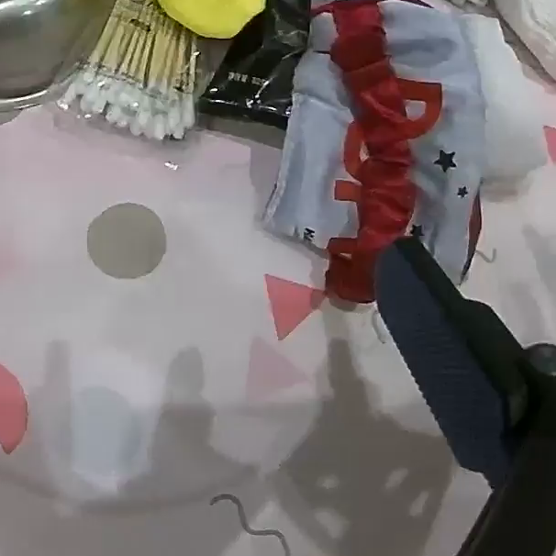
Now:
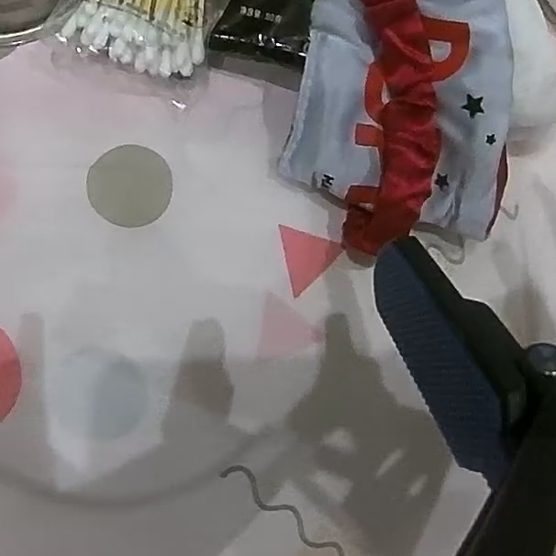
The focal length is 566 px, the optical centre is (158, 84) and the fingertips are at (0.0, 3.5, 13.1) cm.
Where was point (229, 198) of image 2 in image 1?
[218, 251]
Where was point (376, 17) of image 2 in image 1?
[354, 82]
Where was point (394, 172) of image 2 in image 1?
[371, 226]
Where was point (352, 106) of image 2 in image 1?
[332, 164]
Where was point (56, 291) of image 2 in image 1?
[58, 334]
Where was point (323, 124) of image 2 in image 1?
[304, 182]
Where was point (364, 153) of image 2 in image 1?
[343, 207]
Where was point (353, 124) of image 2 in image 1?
[333, 181]
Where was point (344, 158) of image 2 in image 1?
[324, 212]
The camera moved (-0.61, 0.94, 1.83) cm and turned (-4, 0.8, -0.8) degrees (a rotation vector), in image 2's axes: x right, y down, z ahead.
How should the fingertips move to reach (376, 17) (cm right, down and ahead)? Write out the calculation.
Match in image 1: (354, 82)
Lens distortion: too large to triangulate
Estimated depth ≈ 19.6 cm
Right of the camera ≈ 8.0 cm
Down from the camera ≈ -2.5 cm
From the fingertips = (right, down, depth) − fingertips = (8.0, -2.5, 19.6) − (0.0, 3.5, 13.1) = (8.0, -6.0, 6.5) cm
Is that point where the fingertips would close? no
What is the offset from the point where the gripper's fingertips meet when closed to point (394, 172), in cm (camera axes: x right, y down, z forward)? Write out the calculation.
Match in image 1: (371, 226)
Lens distortion: significant, but it mostly cancels in the depth
With the camera's turn undone = (371, 226) rotated by (4, -0.8, 0.8) degrees = (357, 187)
Parallax in x = 357 − 394 = -37 px
Pixels from centre = 357 − 158 = 199 px
Depth = (focal length × move right − pixels from centre × move ahead) / parallax = (566 × (-0.61) − 199 × 1.83) / (-37) = (-345.26 − 364.17) / (-37) = -709.43 / (-37) = 19.2 cm
Right of the camera ≈ 8.6 cm
Down from the camera ≈ 3.2 cm
From the fingertips = (right, down, depth) − fingertips = (8.6, 3.2, 19.2) − (0.0, 3.5, 13.1) = (8.6, -0.3, 6.1) cm
Is that point where the fingertips would close? no
